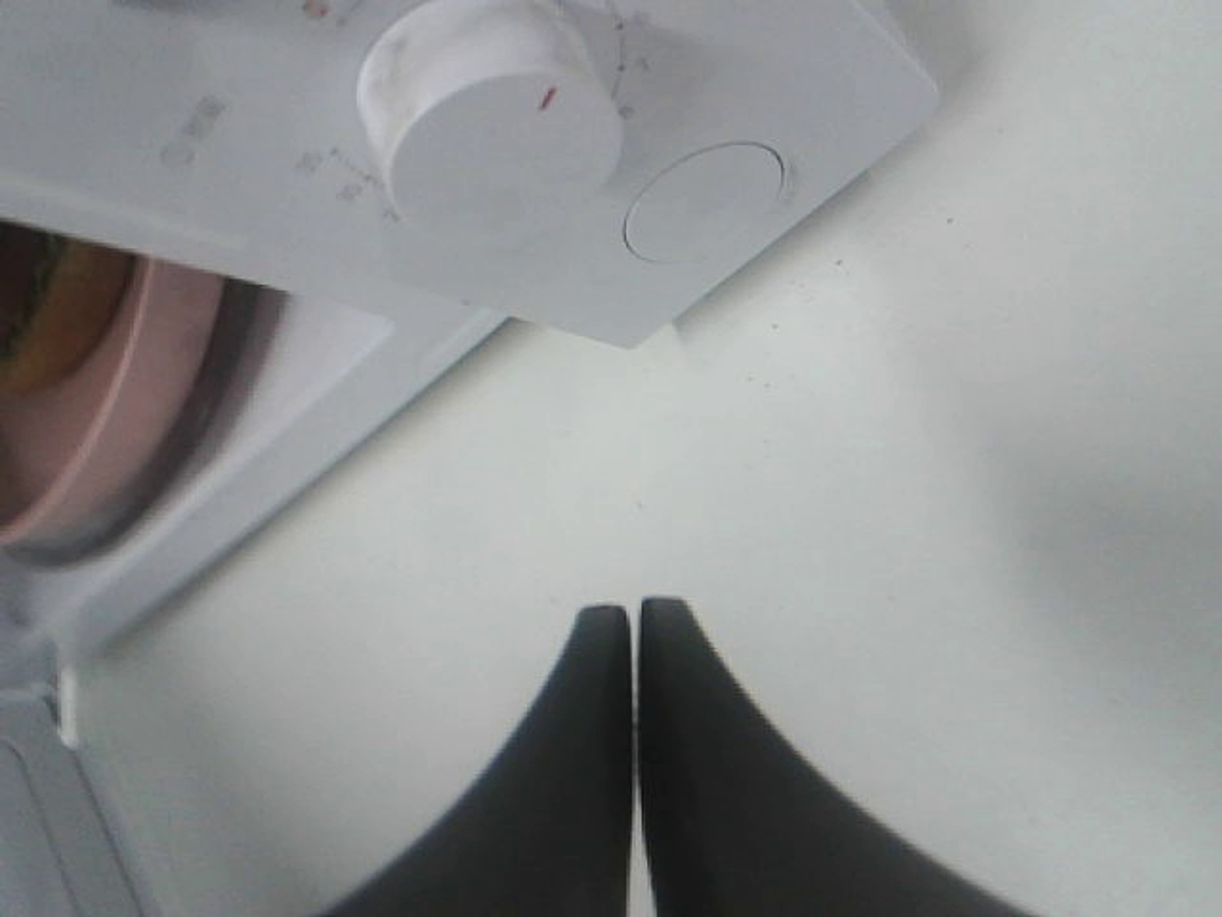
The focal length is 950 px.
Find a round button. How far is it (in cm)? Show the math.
Location: (707, 201)
Endpoints: (640, 257), (773, 153)
Size in pixels = sqrt((773 - 640)**2 + (257 - 153)**2) = 169 px
Real size ~ 3.3 cm
Distance = focal length * real size / size in pixels = 950 * 3.3 / 169 = 18.6 cm
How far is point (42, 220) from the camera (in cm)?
14.3
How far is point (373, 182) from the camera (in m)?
0.155
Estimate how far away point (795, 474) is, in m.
0.222
